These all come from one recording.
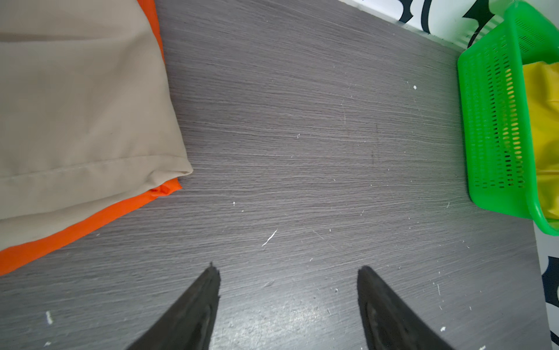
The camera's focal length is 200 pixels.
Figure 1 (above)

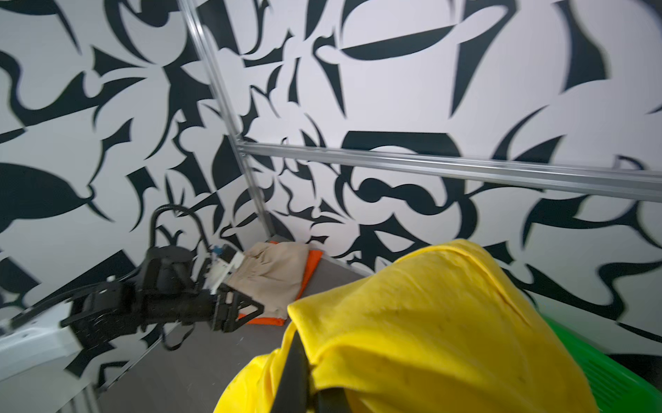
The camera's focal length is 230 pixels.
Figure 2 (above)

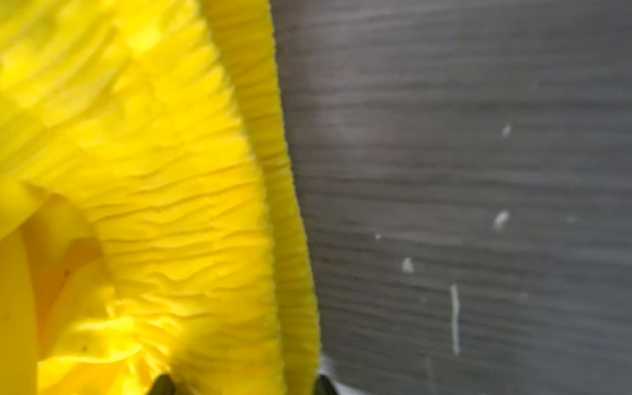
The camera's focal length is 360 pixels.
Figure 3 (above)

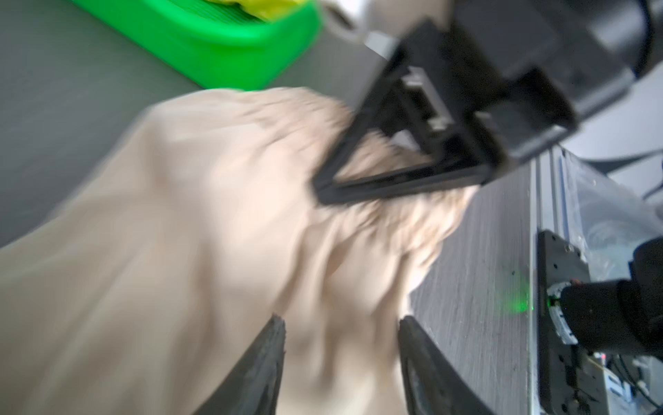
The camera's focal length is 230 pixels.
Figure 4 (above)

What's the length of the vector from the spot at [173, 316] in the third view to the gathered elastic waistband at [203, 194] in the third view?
3.1 centimetres

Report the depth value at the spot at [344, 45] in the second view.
50.3 centimetres

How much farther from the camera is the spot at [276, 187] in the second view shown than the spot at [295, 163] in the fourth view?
79.4 centimetres

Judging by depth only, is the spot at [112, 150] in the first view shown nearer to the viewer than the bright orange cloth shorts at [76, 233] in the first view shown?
yes

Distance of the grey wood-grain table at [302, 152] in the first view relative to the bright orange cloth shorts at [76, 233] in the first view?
22.5 centimetres

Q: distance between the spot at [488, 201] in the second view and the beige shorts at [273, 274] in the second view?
64.8 centimetres

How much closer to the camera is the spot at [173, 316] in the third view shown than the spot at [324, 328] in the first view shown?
15.5 centimetres

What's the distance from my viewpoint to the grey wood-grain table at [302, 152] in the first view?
25.6 centimetres

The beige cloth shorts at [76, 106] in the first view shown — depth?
12.8 centimetres

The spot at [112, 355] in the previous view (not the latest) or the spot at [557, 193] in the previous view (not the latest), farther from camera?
the spot at [112, 355] in the previous view (not the latest)

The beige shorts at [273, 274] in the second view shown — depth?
80.2 centimetres

